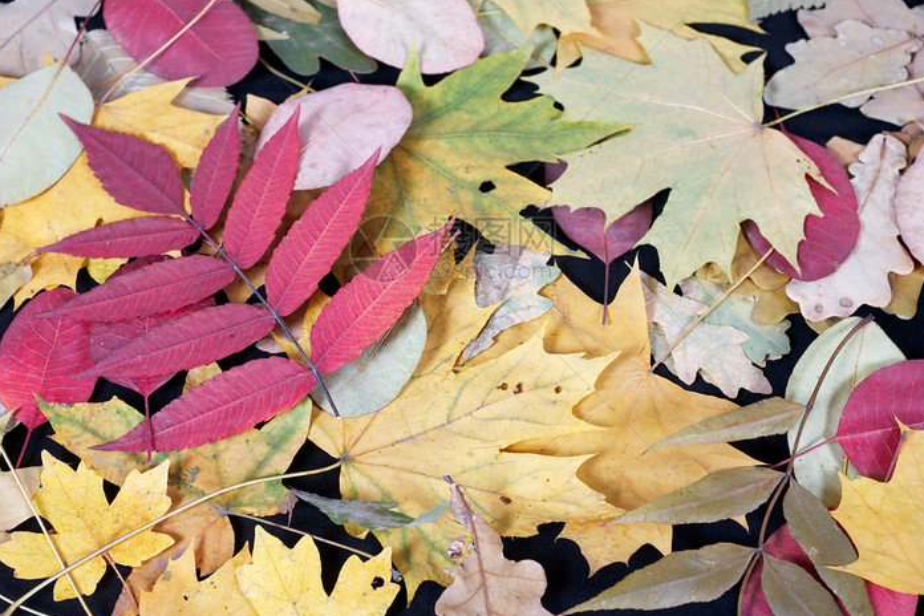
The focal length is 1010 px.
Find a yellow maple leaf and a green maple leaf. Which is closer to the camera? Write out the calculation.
Yellow maple leaf: at (88, 525), depth ≈ 31.8 cm
Green maple leaf: at (683, 150), depth ≈ 37.5 cm
Depths: 31.8 < 37.5
Answer: yellow maple leaf
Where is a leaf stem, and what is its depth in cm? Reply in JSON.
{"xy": [154, 523], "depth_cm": 31.6}
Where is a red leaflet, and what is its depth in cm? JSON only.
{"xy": [221, 406], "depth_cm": 31.7}
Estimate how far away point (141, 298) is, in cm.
32.5
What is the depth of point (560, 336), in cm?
35.6
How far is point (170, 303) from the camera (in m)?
0.330
